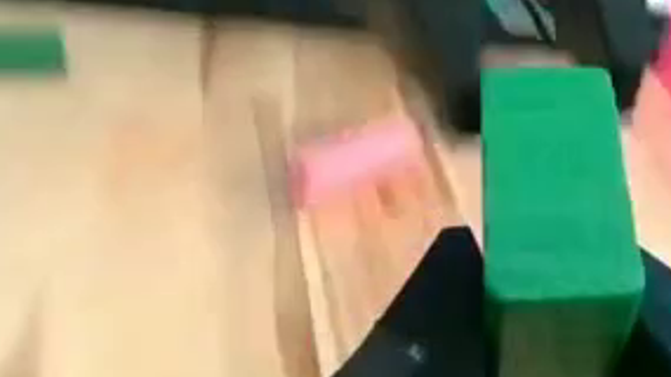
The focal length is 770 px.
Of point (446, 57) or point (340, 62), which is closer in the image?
point (446, 57)

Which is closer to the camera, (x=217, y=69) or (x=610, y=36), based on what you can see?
(x=610, y=36)

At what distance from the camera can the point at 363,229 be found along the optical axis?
393mm

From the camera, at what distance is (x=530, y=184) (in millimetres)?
77

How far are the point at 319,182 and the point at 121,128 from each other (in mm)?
105

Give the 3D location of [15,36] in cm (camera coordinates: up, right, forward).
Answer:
(8.7, -17.6, 47.3)

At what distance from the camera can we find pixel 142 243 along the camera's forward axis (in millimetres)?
364

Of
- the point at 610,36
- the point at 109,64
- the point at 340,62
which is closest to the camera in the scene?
the point at 610,36

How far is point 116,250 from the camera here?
360 millimetres

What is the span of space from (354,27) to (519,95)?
0.473 m

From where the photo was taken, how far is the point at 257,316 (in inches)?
13.48

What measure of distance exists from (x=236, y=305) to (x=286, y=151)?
0.111 m

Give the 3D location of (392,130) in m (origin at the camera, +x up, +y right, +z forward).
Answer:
(0.035, 0.035, 0.461)

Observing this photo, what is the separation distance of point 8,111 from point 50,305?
0.432 feet

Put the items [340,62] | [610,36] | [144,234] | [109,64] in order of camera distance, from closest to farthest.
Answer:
[610,36] < [144,234] < [109,64] < [340,62]

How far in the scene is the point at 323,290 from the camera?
35.7cm

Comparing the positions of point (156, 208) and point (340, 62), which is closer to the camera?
point (156, 208)

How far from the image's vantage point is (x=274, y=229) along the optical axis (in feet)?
1.260

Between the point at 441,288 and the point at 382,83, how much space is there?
0.425m

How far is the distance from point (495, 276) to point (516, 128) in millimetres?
19

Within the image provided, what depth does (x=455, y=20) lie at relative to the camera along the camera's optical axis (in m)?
0.102

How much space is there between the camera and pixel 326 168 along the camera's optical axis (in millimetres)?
425

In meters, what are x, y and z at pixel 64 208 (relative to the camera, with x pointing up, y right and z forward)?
(-0.008, -0.117, 0.375)
